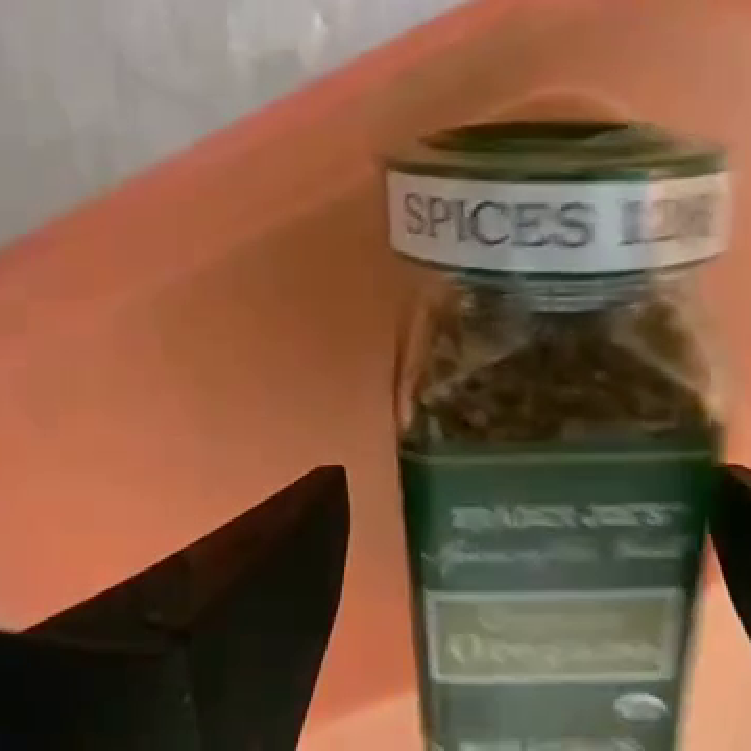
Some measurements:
[INFO] jaw tip to the orange tray at (x=170, y=357) distance: 8 cm.
[INFO] the green-lidded spice jar at (x=555, y=397) range from camera: 9 cm.
[INFO] Wrist camera up/down from the tool axis toward the green-lidded spice jar at (x=555, y=397): Up.
